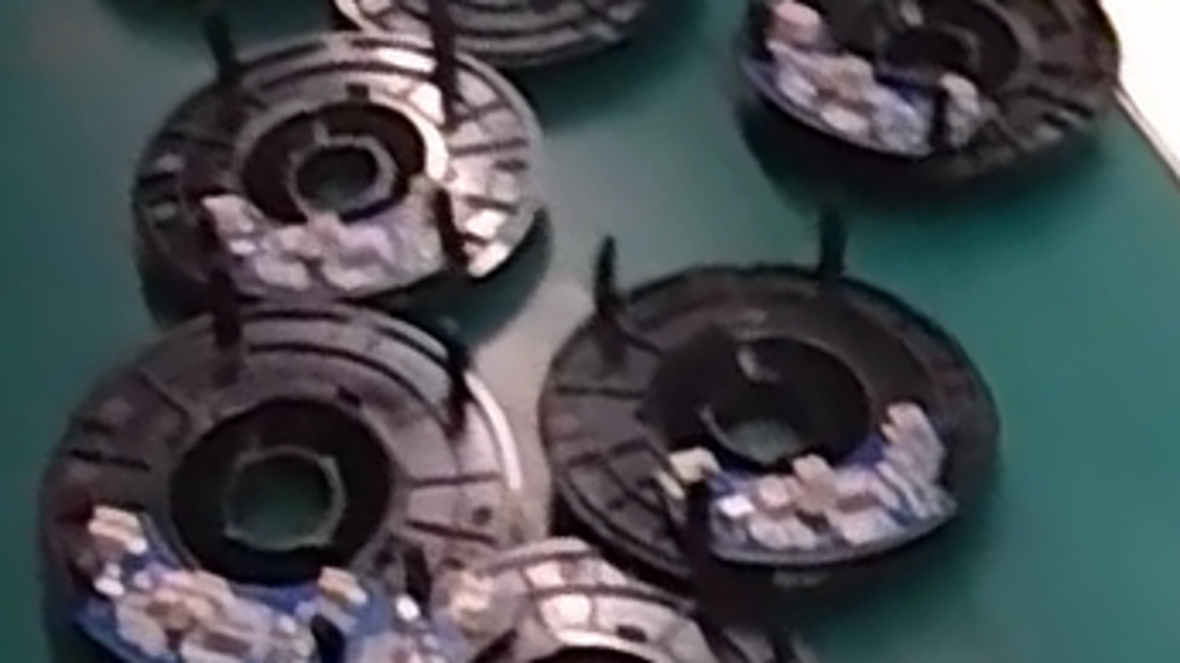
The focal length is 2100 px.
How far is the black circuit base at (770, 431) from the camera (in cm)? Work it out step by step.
Endpoints: (538, 406), (997, 409)
True size ≈ 10.5 cm
Size in pixels = √((997 − 538)² + (409 − 406)²) = 459 px
Depth = focal length × true size / size in pixels = 2100 × 10.5 / 459 = 48.0 cm
